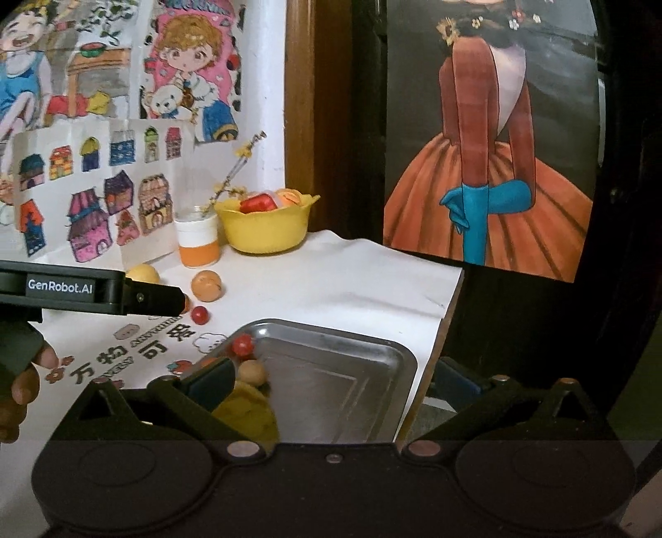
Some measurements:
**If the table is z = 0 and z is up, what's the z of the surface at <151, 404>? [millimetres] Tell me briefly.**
It's 151 mm up.

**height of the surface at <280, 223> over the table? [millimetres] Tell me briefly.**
It's 71 mm up.

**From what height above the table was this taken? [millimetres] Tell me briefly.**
It's 212 mm up.

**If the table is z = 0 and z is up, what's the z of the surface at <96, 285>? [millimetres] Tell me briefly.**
It's 166 mm up.

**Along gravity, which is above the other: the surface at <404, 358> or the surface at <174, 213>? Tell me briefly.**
The surface at <174, 213> is higher.

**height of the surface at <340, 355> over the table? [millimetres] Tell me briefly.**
Its height is 0 mm.

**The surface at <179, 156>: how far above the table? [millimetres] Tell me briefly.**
Its height is 210 mm.

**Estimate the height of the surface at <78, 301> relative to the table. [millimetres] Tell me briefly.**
Its height is 163 mm.

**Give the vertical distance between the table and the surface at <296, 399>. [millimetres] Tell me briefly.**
Its height is 0 mm.

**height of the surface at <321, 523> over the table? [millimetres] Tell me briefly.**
It's 164 mm up.

